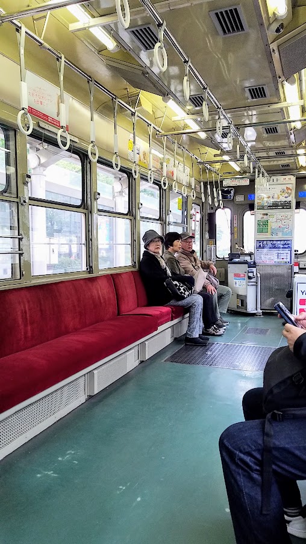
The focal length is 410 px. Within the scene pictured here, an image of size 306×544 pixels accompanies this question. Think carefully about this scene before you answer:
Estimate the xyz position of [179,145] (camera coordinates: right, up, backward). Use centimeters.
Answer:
(40, 194, -623)

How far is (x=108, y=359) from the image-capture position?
3615mm

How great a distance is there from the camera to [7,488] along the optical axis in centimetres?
220

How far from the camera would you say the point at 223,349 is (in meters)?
5.07

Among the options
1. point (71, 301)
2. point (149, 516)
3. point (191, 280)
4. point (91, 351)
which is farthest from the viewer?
point (191, 280)

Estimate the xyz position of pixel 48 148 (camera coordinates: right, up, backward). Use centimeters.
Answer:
(-100, 119, -391)

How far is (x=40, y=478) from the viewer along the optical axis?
230cm

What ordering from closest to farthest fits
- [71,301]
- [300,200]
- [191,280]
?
[71,301], [191,280], [300,200]

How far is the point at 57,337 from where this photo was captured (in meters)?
3.62

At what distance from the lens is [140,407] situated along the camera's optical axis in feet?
10.8

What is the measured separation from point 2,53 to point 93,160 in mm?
1053

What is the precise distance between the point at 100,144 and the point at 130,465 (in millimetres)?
3548

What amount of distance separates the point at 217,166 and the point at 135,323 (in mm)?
6106

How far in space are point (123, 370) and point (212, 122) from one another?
3467 mm

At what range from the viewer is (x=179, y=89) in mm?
4059

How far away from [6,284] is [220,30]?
2.58m

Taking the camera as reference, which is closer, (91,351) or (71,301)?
(91,351)

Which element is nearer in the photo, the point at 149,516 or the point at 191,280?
the point at 149,516

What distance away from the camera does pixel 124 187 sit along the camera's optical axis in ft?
18.4

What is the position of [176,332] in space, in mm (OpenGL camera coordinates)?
(332, -846, -5688)

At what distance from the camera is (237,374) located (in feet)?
13.3

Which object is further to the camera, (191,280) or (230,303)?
(230,303)

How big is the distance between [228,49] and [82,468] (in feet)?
10.9
